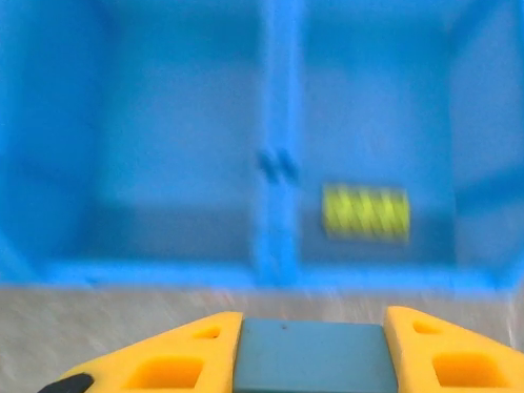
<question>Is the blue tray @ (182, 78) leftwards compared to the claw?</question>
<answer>yes</answer>
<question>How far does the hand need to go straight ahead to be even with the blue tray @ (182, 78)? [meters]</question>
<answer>roughly 0.267 meters</answer>
